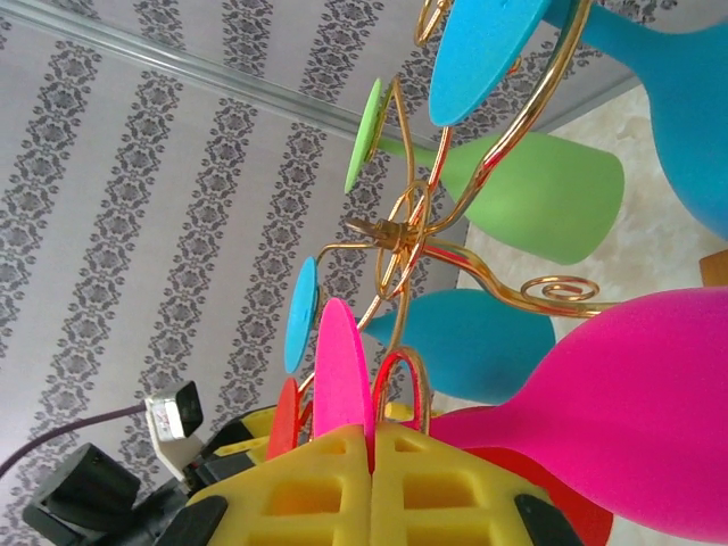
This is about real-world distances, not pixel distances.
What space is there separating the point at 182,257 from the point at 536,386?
2.474ft

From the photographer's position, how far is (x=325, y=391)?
13.4 cm

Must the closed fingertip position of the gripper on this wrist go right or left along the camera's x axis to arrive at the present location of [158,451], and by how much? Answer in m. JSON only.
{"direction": "left", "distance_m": 0.172}

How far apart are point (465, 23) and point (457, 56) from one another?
12 mm

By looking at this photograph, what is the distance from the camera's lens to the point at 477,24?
0.122 meters

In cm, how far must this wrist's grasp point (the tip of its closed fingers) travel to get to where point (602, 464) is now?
7.1

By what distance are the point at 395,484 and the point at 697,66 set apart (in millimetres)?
135

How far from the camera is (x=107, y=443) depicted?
0.742m

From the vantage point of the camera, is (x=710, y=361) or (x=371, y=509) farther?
(x=710, y=361)

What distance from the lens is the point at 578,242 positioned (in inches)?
11.41

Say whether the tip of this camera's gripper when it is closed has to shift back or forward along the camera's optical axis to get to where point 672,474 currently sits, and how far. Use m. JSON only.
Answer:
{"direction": "forward", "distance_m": 0.021}

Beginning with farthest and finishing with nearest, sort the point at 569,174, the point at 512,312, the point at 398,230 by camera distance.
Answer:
1. the point at 512,312
2. the point at 569,174
3. the point at 398,230

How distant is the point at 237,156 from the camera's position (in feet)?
2.682

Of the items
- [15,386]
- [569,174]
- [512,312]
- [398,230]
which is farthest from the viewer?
[15,386]

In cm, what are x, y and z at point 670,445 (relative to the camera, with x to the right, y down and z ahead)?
(7.8, 4.3, 11.3)

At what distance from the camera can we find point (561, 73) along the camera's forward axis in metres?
0.093

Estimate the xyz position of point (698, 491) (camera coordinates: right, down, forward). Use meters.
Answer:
(0.085, 0.054, 0.112)

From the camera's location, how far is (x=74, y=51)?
746 millimetres

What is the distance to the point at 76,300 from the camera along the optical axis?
2.412 ft

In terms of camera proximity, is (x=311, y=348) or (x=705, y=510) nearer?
(x=705, y=510)

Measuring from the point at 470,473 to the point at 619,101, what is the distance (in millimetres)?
621

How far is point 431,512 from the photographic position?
0.198 feet

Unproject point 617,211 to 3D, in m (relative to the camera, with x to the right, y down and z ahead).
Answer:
(0.158, -0.042, 0.277)

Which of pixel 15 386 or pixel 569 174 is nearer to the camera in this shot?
pixel 569 174

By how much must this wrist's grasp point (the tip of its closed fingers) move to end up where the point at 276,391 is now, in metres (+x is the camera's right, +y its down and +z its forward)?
(-0.161, 0.174, 0.728)

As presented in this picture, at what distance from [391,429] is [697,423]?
83 mm

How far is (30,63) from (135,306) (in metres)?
0.433
